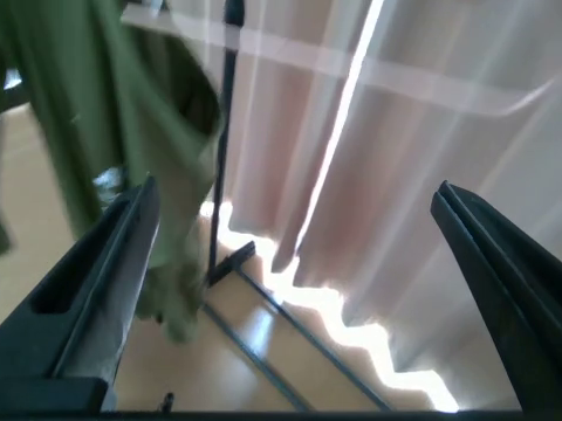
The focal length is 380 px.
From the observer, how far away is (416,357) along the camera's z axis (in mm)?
1069

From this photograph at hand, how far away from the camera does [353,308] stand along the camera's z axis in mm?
1110

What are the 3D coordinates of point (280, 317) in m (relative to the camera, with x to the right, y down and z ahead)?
(-0.001, 0.312, 1.096)

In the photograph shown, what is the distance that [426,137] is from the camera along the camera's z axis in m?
0.665

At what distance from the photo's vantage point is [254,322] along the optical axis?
1080 millimetres

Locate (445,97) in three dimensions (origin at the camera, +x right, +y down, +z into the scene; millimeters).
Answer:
(262, -180, 605)

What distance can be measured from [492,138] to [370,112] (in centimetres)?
20.8

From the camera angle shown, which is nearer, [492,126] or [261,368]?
[492,126]

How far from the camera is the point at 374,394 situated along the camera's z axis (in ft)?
3.268

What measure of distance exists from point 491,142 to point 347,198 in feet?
1.100

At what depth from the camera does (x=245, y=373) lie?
987mm

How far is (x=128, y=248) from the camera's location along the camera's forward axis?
0.124 m

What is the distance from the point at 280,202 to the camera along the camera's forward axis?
101.4 cm

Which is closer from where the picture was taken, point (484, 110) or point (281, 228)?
point (484, 110)

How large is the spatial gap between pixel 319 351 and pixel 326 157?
55.2 cm

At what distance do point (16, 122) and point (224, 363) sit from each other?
1.261 metres

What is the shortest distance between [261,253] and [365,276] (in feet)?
1.145

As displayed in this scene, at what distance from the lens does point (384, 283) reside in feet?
3.167

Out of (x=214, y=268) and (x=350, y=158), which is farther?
(x=214, y=268)

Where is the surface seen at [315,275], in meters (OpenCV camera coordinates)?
(0.106, 0.198, 1.152)

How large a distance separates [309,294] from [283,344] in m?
0.175
